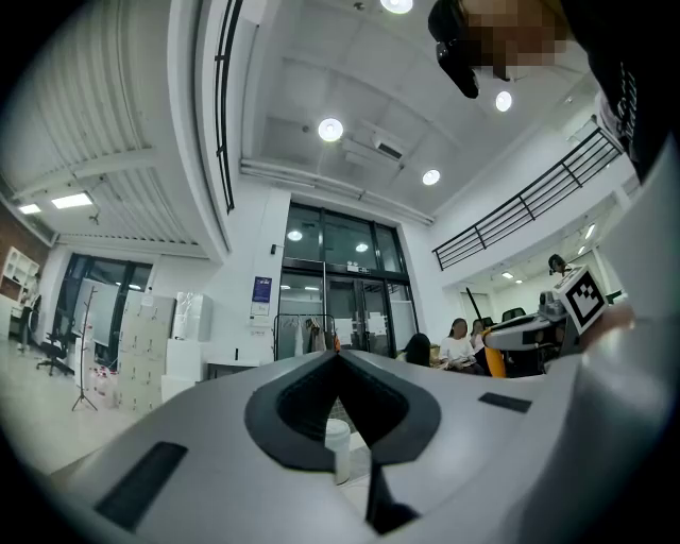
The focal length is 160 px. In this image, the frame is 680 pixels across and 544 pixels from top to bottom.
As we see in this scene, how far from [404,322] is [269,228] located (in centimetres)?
377.6

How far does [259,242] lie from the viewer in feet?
9.257

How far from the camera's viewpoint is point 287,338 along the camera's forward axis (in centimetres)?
255.0

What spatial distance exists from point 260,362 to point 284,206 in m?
3.099

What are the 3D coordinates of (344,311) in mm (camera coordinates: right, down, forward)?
(196, 801, 3275)

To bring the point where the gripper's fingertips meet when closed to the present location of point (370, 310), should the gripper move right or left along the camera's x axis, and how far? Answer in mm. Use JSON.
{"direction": "right", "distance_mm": 772}

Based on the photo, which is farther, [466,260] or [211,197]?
[466,260]

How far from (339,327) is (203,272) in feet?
8.742

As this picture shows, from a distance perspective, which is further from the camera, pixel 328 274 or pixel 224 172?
pixel 328 274

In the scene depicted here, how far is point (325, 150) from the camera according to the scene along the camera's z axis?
11.416 ft

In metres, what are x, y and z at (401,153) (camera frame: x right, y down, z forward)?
(1.405, -2.567, 2.830)

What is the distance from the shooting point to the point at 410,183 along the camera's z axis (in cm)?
426.2

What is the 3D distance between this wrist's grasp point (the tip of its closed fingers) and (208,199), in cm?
221.8

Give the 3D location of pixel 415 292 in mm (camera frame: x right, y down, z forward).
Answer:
(2147, 518, 4005)

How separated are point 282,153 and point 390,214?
3565mm

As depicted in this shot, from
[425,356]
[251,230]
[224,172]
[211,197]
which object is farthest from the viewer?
[251,230]

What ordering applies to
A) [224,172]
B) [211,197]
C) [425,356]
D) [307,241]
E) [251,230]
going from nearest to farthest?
[425,356] < [211,197] < [224,172] < [251,230] < [307,241]

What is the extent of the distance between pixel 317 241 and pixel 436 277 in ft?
11.915

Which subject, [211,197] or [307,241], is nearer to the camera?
[211,197]

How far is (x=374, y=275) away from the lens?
3.812 metres

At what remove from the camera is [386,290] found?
12.540 feet

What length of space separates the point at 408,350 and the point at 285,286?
238.6cm

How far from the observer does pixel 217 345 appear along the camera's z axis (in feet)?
6.378

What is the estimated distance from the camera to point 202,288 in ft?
7.039

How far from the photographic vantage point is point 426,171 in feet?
12.618

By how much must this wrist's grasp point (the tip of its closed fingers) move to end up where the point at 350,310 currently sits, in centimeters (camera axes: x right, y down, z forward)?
(30.3, 73.8, 321.5)

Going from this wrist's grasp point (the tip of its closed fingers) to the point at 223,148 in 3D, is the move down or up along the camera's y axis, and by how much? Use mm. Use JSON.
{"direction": "up", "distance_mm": 1888}
